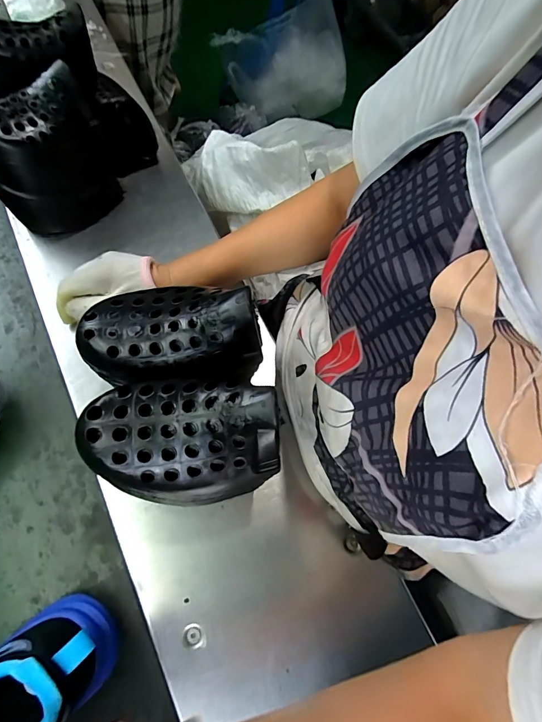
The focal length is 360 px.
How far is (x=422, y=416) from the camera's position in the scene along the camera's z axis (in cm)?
19.6

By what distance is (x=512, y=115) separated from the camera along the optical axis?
0.175m

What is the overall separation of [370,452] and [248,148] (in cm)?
56.1

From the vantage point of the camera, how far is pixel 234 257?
393 mm

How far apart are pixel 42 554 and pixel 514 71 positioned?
50.3 cm

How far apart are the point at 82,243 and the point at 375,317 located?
1.291 feet

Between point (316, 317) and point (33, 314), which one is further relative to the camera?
point (33, 314)

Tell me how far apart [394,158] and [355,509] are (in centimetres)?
29.8

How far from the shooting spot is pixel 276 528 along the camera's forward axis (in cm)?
36.7

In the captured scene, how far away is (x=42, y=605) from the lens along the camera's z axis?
1.069 ft

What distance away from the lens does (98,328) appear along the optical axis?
273 mm

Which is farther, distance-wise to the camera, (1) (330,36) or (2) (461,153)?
(1) (330,36)

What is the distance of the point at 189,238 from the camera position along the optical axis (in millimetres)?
483

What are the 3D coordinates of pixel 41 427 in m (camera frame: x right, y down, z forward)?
(-0.248, 0.072, 0.383)

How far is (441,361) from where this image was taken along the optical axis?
20.3 cm

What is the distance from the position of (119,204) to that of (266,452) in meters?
0.410

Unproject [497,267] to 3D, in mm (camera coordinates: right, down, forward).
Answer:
(105, -43, 170)

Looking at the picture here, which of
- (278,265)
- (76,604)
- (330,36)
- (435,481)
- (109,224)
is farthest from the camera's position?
(330,36)

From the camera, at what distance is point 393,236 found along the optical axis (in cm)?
21.6

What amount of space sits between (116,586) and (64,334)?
0.902 ft

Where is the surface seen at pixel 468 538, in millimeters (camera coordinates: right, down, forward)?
(97, 87, 177)

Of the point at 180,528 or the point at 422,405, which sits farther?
the point at 180,528

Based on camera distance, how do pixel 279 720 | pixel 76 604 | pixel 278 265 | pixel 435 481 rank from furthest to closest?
pixel 278 265 > pixel 76 604 > pixel 279 720 > pixel 435 481
